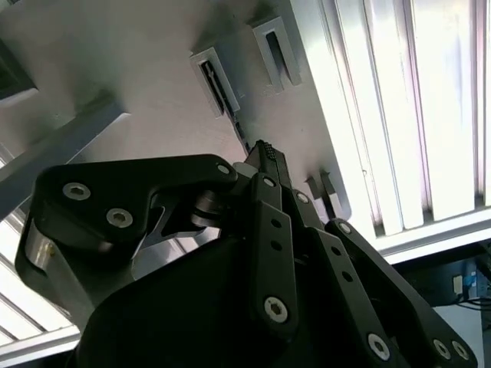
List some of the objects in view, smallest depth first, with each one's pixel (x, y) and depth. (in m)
- gray metal bar: [18, 178]; 0.107 m
- gray metal bar: [276, 26]; 0.147 m
- gray metal bar: [15, 218]; 0.245 m
- gray metal bar: [479, 228]; 0.251 m
- gray metal bar: [15, 308]; 0.306 m
- gray metal bar: [13, 321]; 0.318 m
- gray metal bar: [65, 339]; 0.335 m

